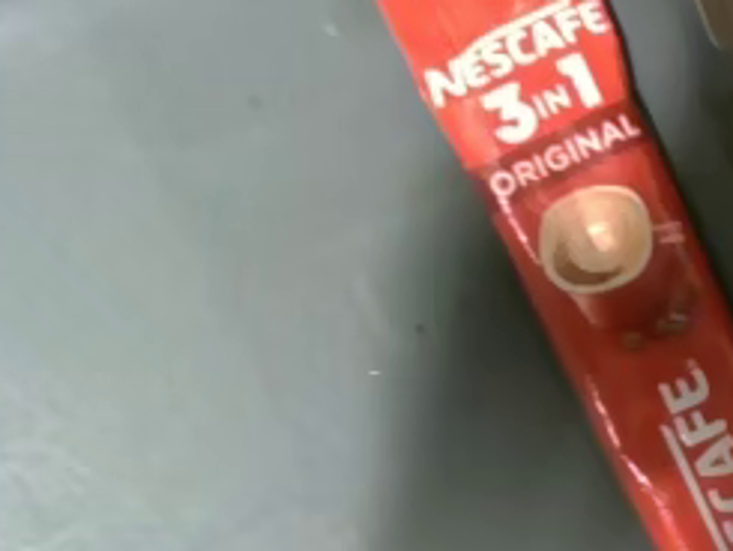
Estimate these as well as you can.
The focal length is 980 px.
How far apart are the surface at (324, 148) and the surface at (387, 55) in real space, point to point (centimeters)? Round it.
2

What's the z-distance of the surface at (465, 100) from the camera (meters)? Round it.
0.15

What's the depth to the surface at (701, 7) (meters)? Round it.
0.14

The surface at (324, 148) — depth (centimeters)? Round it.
16

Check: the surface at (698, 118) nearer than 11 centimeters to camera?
no

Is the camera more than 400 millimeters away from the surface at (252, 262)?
no

